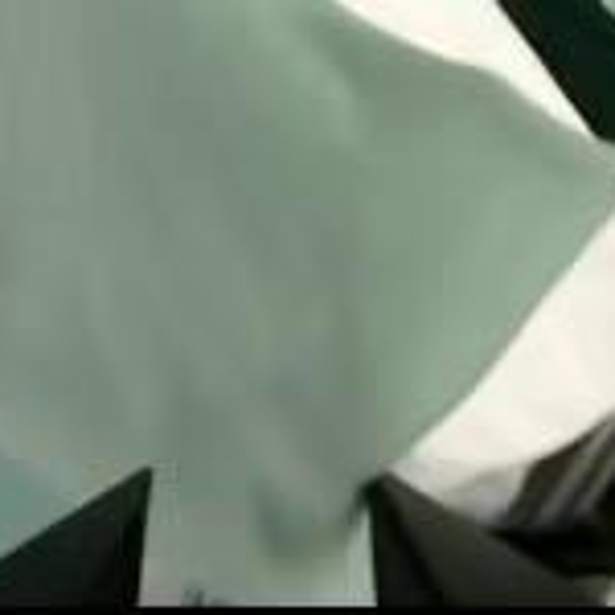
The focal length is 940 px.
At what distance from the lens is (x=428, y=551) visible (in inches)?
6.14

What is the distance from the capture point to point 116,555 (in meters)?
0.16

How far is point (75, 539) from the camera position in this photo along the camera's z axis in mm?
152

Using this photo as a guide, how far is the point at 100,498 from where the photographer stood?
17.3 centimetres

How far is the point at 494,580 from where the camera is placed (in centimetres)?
14.2

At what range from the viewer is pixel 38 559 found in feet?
0.47

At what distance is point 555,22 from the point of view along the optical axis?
44.2 cm
